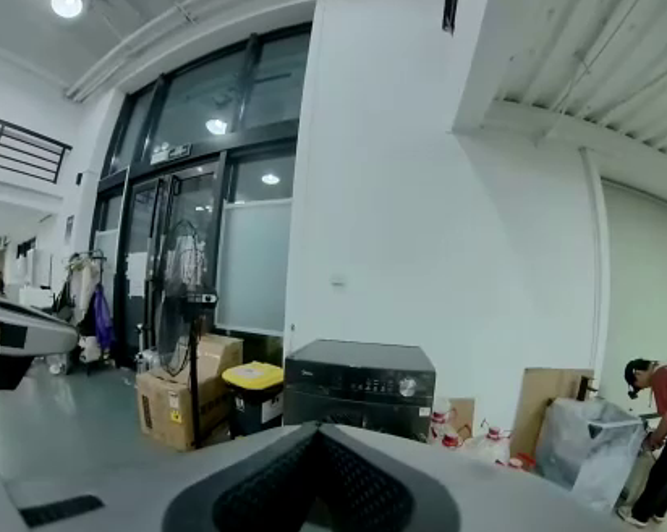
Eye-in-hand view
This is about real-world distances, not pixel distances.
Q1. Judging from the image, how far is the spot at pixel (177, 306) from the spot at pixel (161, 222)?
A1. 203cm

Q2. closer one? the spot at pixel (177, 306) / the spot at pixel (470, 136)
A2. the spot at pixel (177, 306)

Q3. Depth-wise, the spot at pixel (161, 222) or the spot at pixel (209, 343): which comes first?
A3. the spot at pixel (209, 343)

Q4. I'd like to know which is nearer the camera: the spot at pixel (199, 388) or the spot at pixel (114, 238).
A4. the spot at pixel (199, 388)

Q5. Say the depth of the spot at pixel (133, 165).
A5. 282cm

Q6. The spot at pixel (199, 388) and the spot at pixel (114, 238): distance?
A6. 290cm

